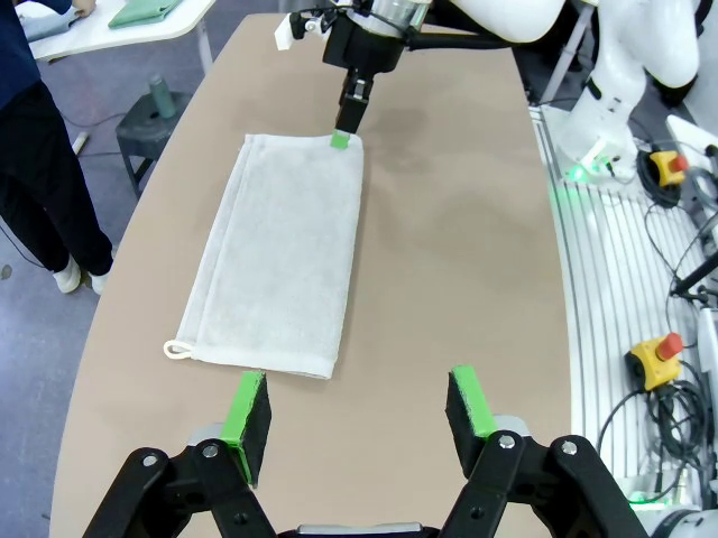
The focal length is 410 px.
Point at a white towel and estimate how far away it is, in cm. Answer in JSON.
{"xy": [267, 297], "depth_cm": 46.8}
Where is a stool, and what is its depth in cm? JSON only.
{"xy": [143, 131], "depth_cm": 121.3}
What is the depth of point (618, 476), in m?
0.501
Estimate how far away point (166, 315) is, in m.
0.453
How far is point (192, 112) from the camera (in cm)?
61.6
